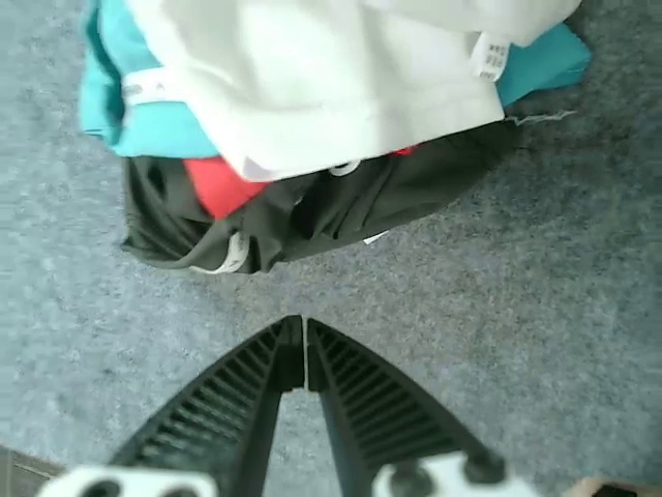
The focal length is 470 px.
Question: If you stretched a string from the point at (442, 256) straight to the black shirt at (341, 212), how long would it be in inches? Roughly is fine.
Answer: 2 in

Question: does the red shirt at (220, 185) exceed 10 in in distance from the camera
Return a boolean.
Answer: false

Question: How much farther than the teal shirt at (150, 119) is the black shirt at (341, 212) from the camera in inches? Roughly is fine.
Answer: 2 in

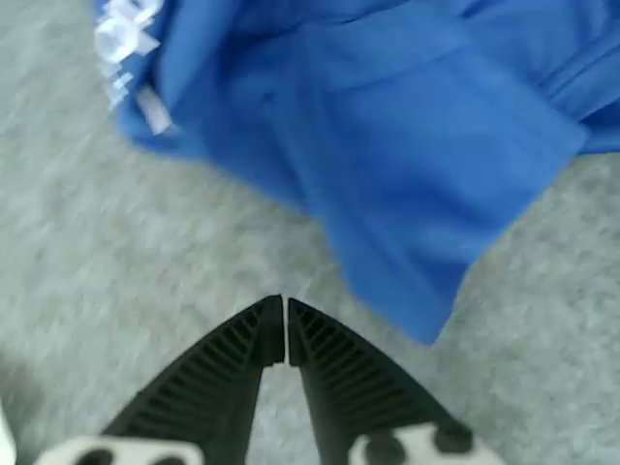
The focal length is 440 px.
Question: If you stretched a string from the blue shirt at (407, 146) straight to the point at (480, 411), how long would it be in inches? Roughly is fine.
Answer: 5 in

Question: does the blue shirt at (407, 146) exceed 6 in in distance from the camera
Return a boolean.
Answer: true

